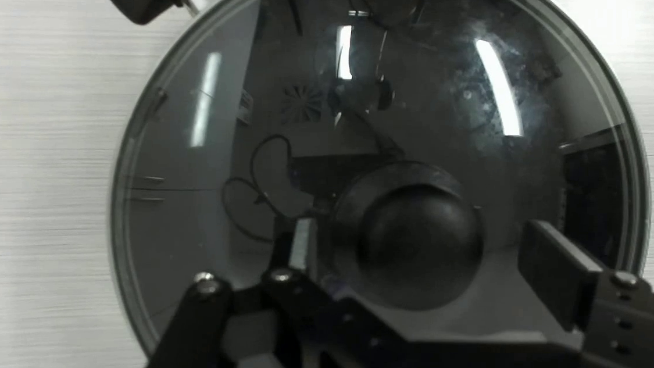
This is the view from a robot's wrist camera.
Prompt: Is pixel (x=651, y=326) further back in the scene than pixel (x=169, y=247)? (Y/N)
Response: N

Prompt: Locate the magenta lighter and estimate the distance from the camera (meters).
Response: not in frame

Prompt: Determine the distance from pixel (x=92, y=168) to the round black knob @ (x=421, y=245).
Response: 0.240 m

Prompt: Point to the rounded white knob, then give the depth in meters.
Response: not in the image

